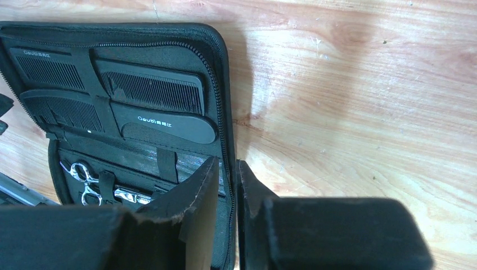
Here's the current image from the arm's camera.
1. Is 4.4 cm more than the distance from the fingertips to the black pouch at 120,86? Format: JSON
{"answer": false}
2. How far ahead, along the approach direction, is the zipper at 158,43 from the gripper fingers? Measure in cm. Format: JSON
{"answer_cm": 4.9}
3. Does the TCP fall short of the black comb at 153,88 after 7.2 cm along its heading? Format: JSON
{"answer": false}
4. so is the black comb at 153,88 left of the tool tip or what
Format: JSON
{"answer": true}
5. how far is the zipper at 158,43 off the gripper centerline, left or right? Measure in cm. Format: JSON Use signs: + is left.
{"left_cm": 4.0}
